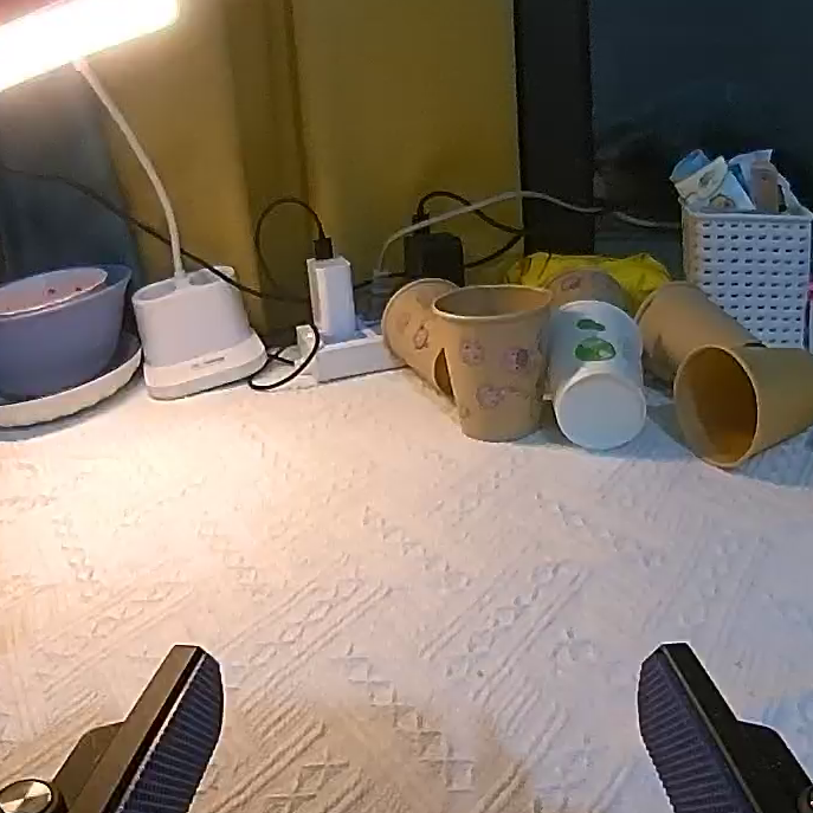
### If a pointer moved straight across the picture from left to right, would it pass the cup at x=489, y=323 before the lamp at x=193, y=323?
no

### If the lamp at x=193, y=323 and the cup at x=489, y=323 swapped places, which way would the cup at x=489, y=323 have to move across the image, right or left?
left

